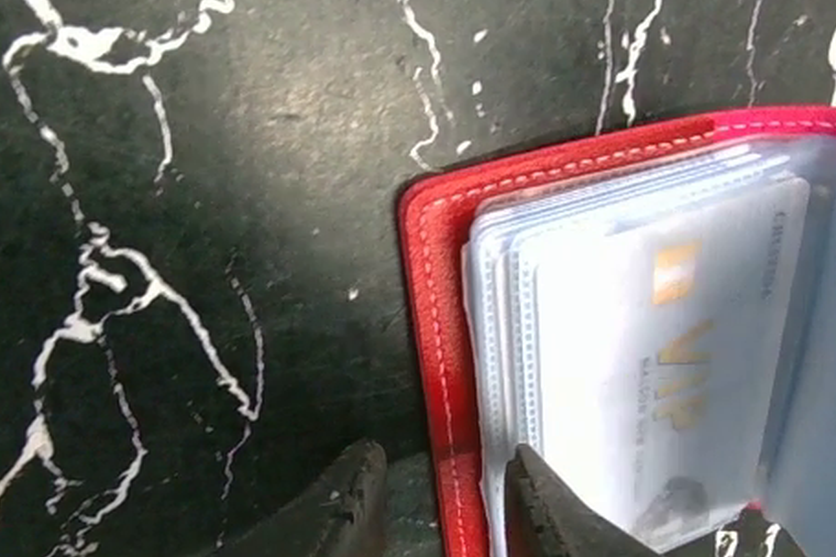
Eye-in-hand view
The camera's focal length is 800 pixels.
From the lens, the whitish credit card near (664, 297) is about 0.14 m away.
To bring the tool in line with the whitish credit card near (664, 297), nudge it right.
